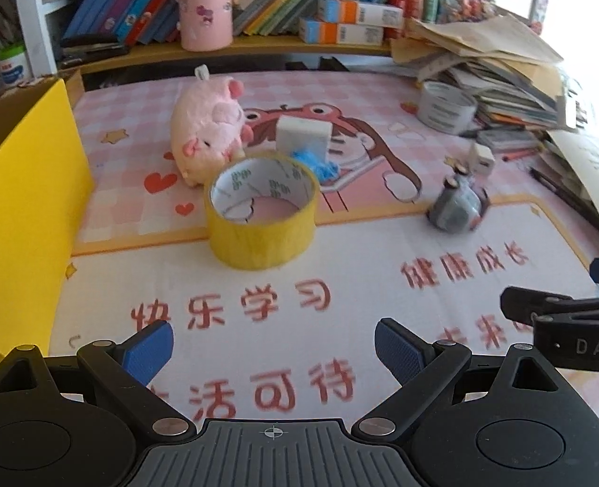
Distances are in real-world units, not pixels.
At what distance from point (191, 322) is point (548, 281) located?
296 millimetres

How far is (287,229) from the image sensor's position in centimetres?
23.1

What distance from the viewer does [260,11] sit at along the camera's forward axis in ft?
1.666

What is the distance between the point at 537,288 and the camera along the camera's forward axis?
0.252 meters

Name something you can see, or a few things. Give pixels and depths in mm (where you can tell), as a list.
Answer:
- white charger [305, 137]: 311 mm
- yellow tape roll [262, 215]
- pink plush pig [208, 132]: 276 mm
- pink canister [203, 2]: 414 mm

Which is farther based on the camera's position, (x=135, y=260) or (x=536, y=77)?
(x=536, y=77)

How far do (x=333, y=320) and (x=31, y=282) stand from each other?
19.7 centimetres

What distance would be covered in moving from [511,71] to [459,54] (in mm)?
91

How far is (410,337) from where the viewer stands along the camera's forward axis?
0.369 ft

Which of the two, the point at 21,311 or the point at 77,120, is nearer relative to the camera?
the point at 21,311

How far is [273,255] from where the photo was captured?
0.241 metres

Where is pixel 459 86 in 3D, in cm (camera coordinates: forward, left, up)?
(44.5, -24.0, 22.8)

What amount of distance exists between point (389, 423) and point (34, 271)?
22.2 cm

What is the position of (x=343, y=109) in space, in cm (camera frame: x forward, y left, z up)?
(43.3, -5.9, 17.2)

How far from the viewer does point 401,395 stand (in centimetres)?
7.1

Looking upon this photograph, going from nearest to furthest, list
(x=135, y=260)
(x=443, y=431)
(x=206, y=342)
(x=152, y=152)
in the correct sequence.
(x=443, y=431)
(x=206, y=342)
(x=135, y=260)
(x=152, y=152)

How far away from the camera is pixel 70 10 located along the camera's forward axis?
42.9 centimetres

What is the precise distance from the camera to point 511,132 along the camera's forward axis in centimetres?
42.4
